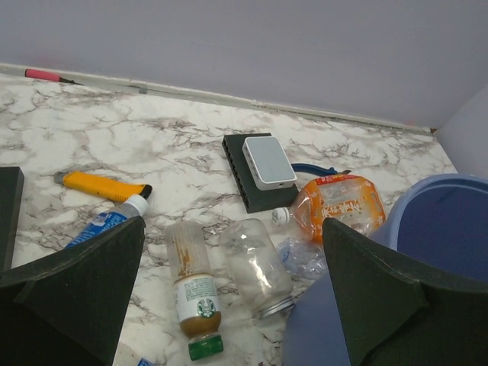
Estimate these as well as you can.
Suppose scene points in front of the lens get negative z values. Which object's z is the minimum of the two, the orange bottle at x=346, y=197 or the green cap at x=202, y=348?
the orange bottle
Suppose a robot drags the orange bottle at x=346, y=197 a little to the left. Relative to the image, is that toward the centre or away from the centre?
toward the centre
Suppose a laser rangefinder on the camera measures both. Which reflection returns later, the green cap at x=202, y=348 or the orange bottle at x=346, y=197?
the orange bottle
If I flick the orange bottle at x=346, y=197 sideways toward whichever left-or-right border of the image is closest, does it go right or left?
right
